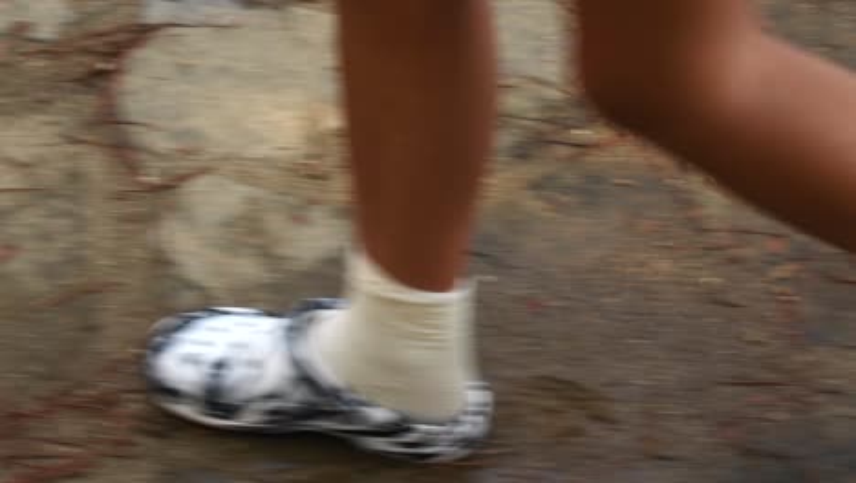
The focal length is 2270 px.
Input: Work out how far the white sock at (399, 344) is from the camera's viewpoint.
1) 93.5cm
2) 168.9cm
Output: 2
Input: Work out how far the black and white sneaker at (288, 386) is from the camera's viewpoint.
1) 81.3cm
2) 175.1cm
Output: 2
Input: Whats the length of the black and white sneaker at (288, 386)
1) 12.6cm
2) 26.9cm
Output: 2
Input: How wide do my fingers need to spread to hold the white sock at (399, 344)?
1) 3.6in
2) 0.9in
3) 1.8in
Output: 1
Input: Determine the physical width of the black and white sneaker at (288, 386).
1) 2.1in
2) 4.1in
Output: 2
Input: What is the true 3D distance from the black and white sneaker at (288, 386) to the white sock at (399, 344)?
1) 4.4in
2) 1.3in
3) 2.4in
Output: 1
